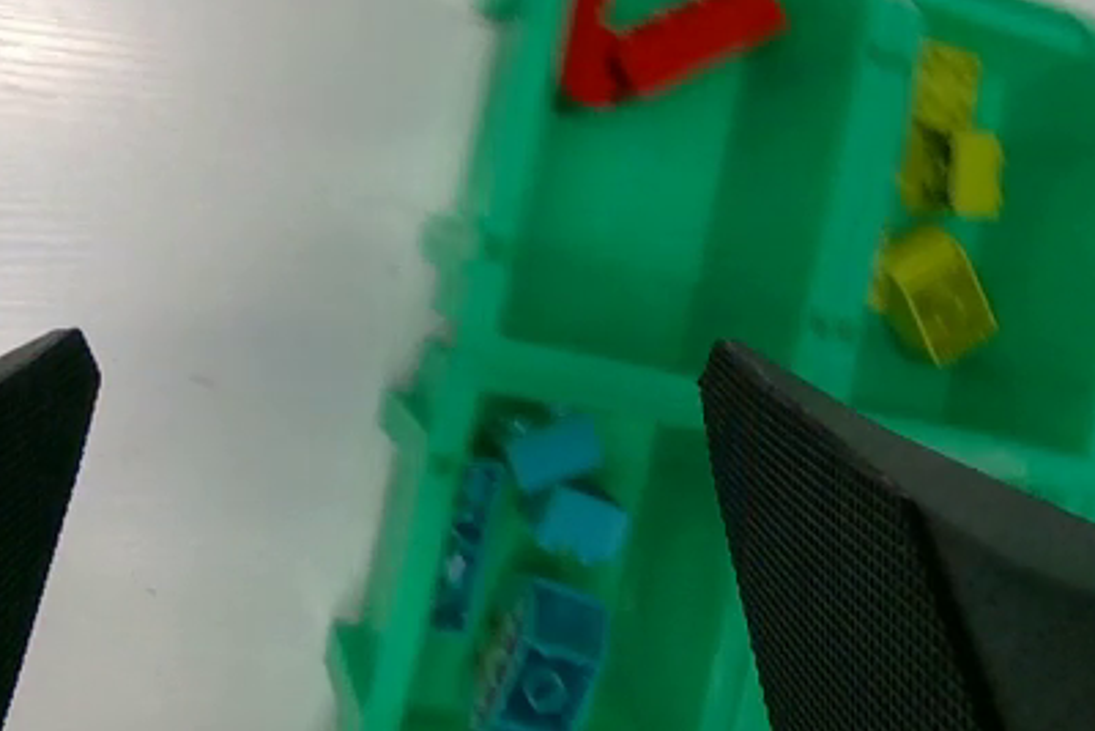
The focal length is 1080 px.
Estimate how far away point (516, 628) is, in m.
0.372
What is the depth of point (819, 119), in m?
0.354
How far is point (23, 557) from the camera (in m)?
0.126
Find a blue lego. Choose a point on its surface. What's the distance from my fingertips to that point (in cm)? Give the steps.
Where the fingertips would meet: at (394, 350), depth ≈ 14.9 cm
Blue lego: at (546, 652), depth ≈ 36.9 cm
Forward = object depth - fingertip depth = 36.9 - 14.9 = 22.0 cm
Right of the fingertips ≈ 4.4 cm
Down from the fingertips ≈ 13.1 cm
Total distance = sqrt(forward^2 + right^2 + down^2) = sqrt(22.0^2 + 4.4^2 + 13.1^2) = 26.0 cm
